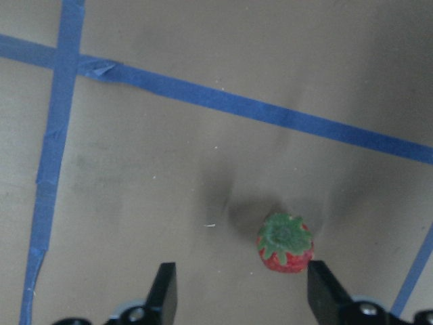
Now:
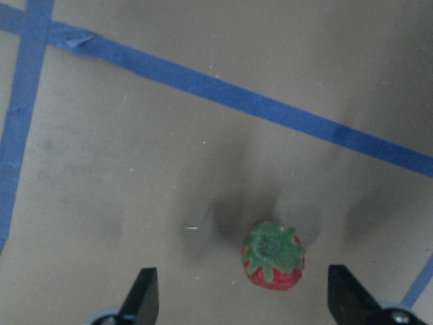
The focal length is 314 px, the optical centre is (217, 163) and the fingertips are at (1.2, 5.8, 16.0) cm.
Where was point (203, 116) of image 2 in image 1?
[214, 124]
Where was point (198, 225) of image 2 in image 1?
[216, 222]
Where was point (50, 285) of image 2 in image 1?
[87, 289]
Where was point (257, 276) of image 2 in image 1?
[272, 260]
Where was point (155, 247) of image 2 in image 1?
[179, 246]
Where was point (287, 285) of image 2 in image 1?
[299, 267]
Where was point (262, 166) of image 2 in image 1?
[268, 164]
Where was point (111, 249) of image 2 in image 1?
[141, 251]
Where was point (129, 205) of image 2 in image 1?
[154, 209]
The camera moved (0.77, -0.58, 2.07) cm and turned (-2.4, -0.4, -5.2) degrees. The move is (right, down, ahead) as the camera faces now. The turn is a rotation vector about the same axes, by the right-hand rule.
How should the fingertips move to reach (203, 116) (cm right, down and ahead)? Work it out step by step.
Match in image 1: (214, 124)
Lens distortion: small
With the camera's turn undone = (214, 124) rotated by (2.4, 0.4, 5.2) degrees = (220, 111)
Disparity in x = 220 - 203 = 17 px
Pixels from centre = 220 - 217 = 3 px
Depth = (focal length × move right - pixels from centre × move ahead) / disparity = (314 × 0.77 - 3 × 2.07) / 17 = (241.78 - 6.21) / 17 = 235.57 / 17 = 13.9 cm
Right of the camera = (x - centre x) × depth / focal length = (203 - 217) × 13.9 / 314 = -0.6 cm
Down from the camera = (y - centre y) × depth / focal length = (116 - 163) × 13.9 / 314 = -2.1 cm
Offset = (right, down, depth) - fingertips = (-0.6, -2.1, 13.9) - (1.2, 5.8, 16.0) = (-1.8, -7.9, -2.1) cm
If I closed now, would that point be between the fingertips? no
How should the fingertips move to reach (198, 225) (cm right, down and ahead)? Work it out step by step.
Match in image 1: (216, 222)
Lens distortion: small
With the camera's turn undone = (216, 222) rotated by (2.4, 0.4, 5.2) degrees = (213, 208)
Disparity in y = 208 - 225 = -17 px
Pixels from centre = 208 - 163 = 45 px
Depth = (focal length × move down - pixels from centre × move ahead) / disparity = (314 × (-0.58) - 45 × 2.07) / (-17) = (-182.12 - 93.15) / (-17) = -275.27 / (-17) = 16.2 cm
Right of the camera = (x - centre x) × depth / focal length = (198 - 217) × 16.2 / 314 = -1.0 cm
Down from the camera = (y - centre y) × depth / focal length = (225 - 163) × 16.2 / 314 = 3.2 cm
Offset = (right, down, depth) - fingertips = (-1.0, 3.2, 16.2) - (1.2, 5.8, 16.0) = (-2.2, -2.6, 0.2) cm
If I closed now, would that point be between the fingertips? no
